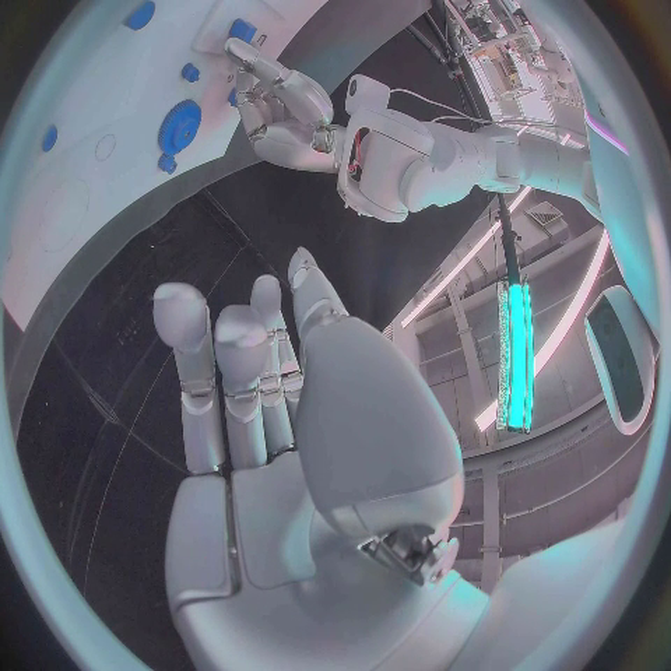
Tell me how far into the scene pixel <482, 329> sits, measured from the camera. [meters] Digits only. 2.361
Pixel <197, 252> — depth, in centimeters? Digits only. 65.8
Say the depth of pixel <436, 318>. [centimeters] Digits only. 301.5
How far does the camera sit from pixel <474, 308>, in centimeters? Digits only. 263.0
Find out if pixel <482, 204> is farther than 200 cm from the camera no
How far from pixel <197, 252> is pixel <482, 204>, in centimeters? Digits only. 184.0
